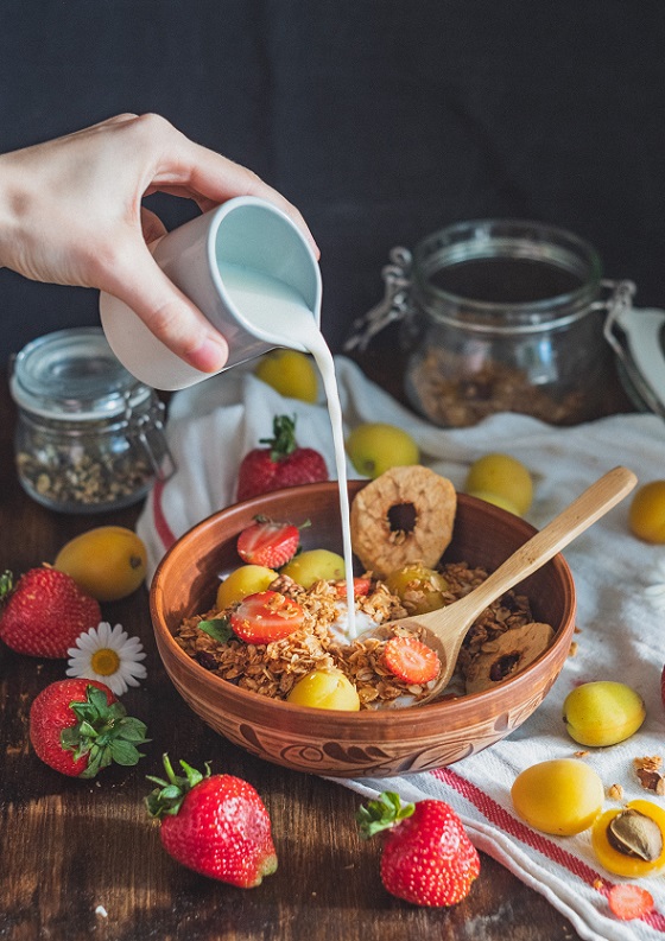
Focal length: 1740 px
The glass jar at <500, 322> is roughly 11 cm across.
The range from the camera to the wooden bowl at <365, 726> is 65 cm.
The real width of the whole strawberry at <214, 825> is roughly 4 cm.
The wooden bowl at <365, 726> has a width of 16 cm.
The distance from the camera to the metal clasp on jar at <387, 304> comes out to 95 cm.
